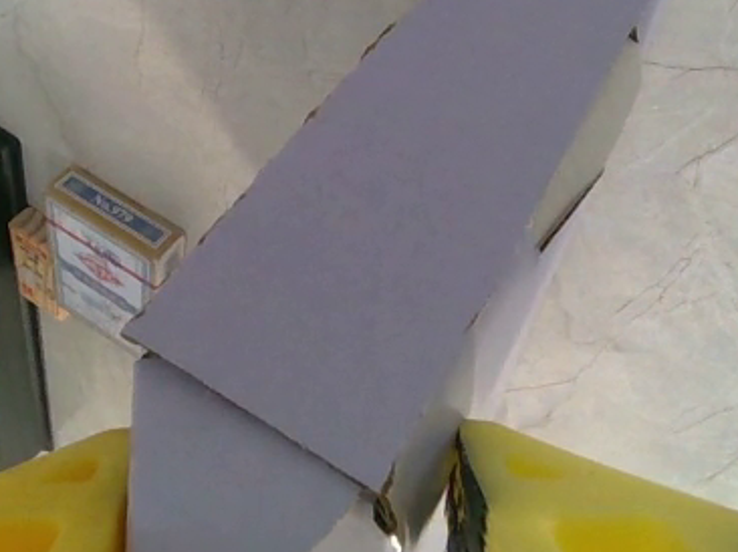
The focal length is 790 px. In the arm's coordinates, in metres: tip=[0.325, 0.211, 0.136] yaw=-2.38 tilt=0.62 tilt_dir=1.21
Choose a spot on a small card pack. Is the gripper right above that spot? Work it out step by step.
Small card pack: pixel (107, 248)
Going straight down, the gripper lands at: (603, 13)
Error right in the picture ≈ -0.158 m
Error up in the picture ≈ -0.144 m
Picture right, in the arm's axes = (cos(yaw), sin(yaw)) = (cos(-2.38), sin(-2.38)) = (-0.724, -0.690)
Picture up, in the arm's axes = (-sin(yaw), cos(yaw)) = (0.690, -0.724)
Move = error right × picture right + error up × picture up = -0.158 × (-0.724, -0.690) + (-0.144) × (0.690, -0.724) = (0.015, 0.213) m
New position = tip + move = (0.325, 0.211) + (0.015, 0.213) = (0.340, 0.424) m
Length of the move = √(0.015² + 0.213²) = 0.214 m
Lined up (within 0.02 m)? 0.214 ≥ 0.02, so no
